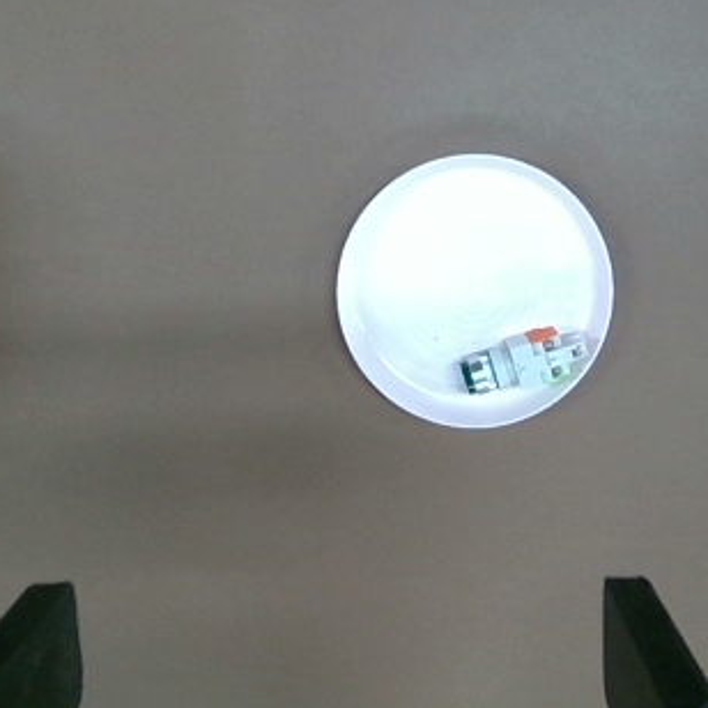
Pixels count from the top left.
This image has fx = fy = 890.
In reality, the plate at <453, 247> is 18.8 cm wide.
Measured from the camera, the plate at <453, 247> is 60.8 cm away.
